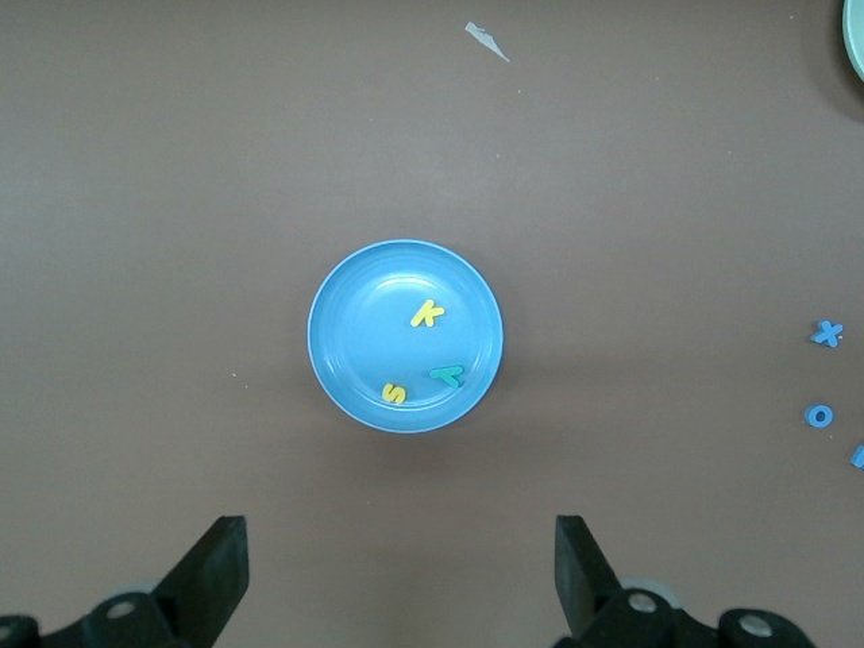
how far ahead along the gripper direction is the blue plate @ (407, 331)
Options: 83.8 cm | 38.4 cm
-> 38.4 cm
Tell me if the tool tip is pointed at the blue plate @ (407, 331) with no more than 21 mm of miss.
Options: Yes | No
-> No
